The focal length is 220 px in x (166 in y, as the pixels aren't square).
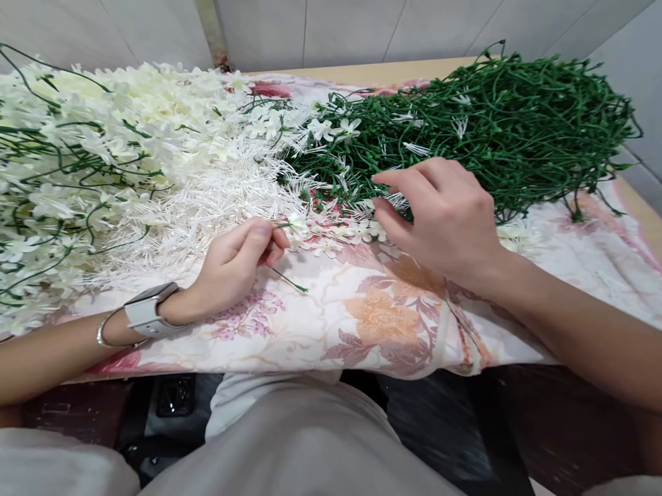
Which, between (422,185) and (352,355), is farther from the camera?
(352,355)

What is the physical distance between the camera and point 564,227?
1.030 feet

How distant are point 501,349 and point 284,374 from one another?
321 mm

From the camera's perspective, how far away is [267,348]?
0.624 ft

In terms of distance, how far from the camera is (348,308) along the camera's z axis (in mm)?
221

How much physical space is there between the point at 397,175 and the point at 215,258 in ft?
0.516

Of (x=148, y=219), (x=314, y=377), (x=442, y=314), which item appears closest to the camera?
(x=148, y=219)

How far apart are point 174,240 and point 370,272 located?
8.26 inches

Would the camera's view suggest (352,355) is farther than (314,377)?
No

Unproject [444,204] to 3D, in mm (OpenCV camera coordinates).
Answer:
(69, -37, 164)

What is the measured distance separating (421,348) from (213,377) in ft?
1.718

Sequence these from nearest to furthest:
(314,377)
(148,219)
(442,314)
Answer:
1. (148,219)
2. (442,314)
3. (314,377)

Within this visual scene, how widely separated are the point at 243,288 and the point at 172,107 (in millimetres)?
347

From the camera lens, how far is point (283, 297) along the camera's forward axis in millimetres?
212

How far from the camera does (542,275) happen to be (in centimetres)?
20.4

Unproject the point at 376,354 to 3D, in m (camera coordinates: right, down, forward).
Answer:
(0.037, 0.126, 0.209)

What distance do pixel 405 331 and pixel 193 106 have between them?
1.347 ft

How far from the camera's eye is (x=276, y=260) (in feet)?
0.583

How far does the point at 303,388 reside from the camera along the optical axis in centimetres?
35.1

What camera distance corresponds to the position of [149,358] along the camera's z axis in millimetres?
164

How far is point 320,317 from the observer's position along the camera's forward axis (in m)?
0.211

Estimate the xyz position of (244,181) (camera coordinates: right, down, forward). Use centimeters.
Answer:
(-9.7, -9.7, 22.4)
